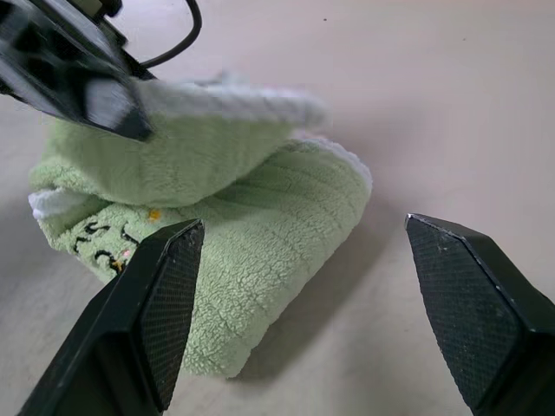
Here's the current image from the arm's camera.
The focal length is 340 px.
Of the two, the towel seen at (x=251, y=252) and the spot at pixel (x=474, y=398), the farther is the towel seen at (x=251, y=252).
